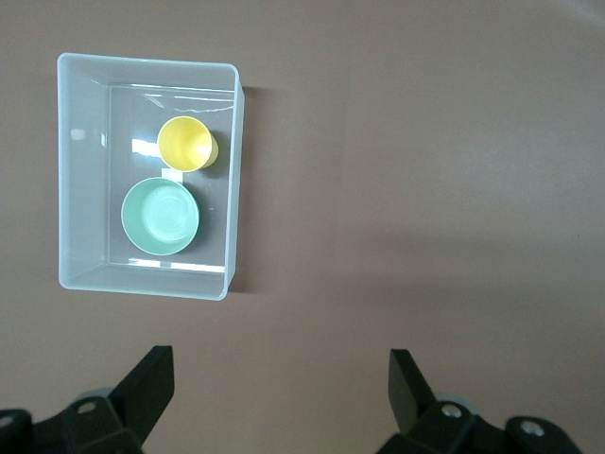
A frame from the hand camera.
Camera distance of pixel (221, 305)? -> Maybe 620 mm.
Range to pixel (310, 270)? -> About 611 mm from the camera.
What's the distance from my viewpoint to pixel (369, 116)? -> It's about 582 mm away.
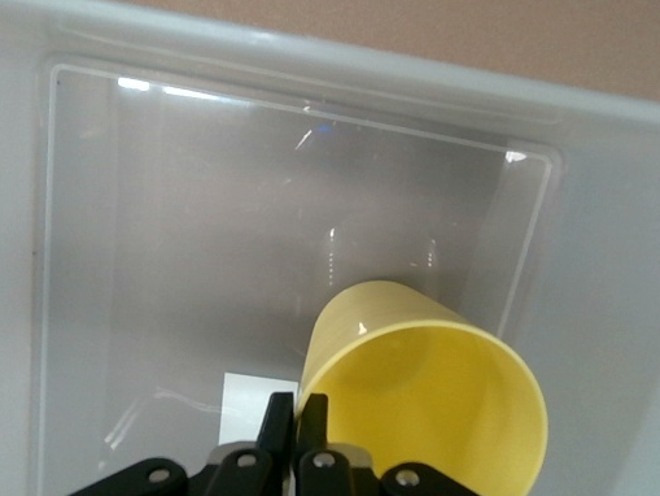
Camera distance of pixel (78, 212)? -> Maybe 219 mm.
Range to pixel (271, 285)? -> About 226 mm from the camera.
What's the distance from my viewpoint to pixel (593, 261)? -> It's about 222 mm away.
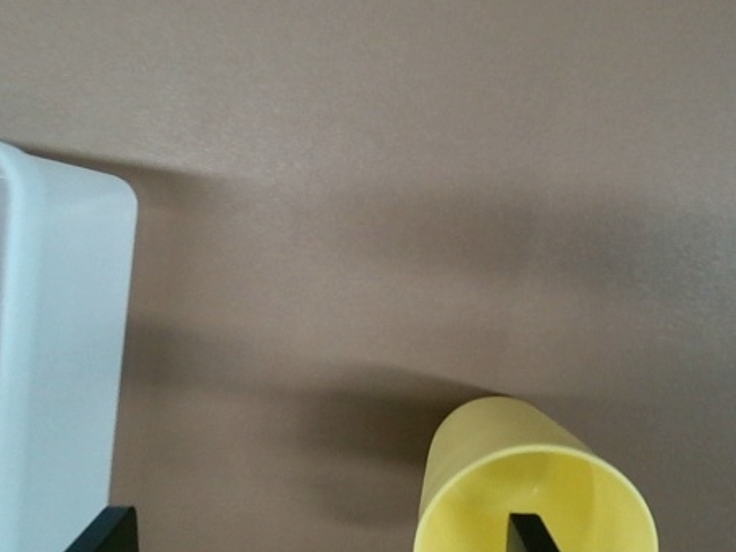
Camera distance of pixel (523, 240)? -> Maybe 263 mm.
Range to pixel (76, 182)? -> About 205 mm from the camera.
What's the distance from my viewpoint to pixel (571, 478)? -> It's about 257 mm away.
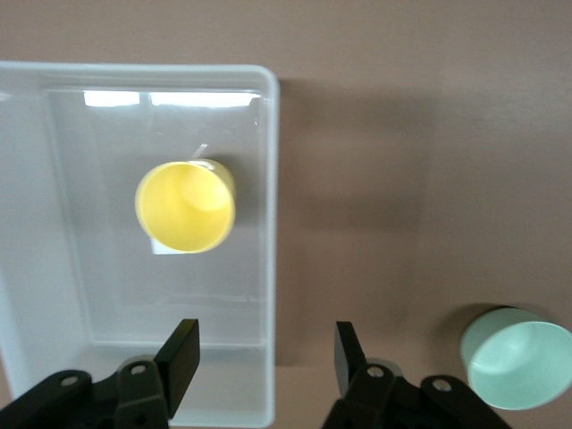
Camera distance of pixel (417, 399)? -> Maybe 105 mm.
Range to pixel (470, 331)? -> About 405 mm from the camera.
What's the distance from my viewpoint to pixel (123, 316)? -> It's about 407 mm away.
